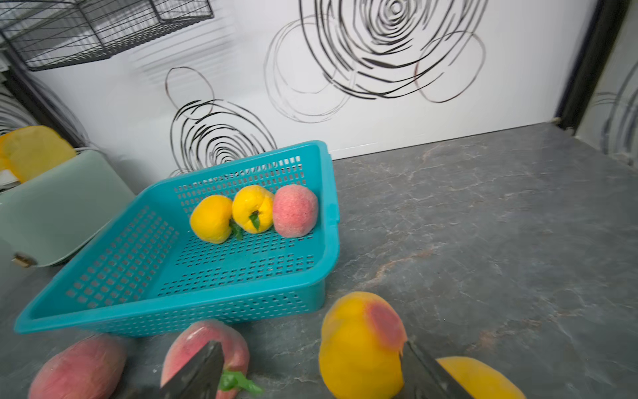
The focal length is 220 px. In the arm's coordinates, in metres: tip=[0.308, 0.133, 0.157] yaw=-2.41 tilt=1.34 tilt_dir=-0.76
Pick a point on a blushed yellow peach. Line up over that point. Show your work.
Blushed yellow peach: at (359, 345)
Where the gripper would land: (355, 387)
Error right in the image ≈ 0.007 m
Error up in the image ≈ 0.020 m
Image right, in the arm's axes = (cos(yaw), sin(yaw)) = (cos(-2.41), sin(-2.41)) = (-0.744, -0.668)
Image up, in the arm's axes = (-sin(yaw), cos(yaw)) = (0.668, -0.744)
Move = error right × image right + error up × image up = 0.007 × (-0.744, -0.668) + 0.020 × (0.668, -0.744) = (0.008, -0.020) m
Goal = tip + move = (0.308, 0.133) + (0.008, -0.020) = (0.316, 0.113) m
Length of the move = √(0.008² + (-0.020)²) = 0.022 m
Lined up before the move (within 0.02 m)? 0.022 ≥ 0.02, so no
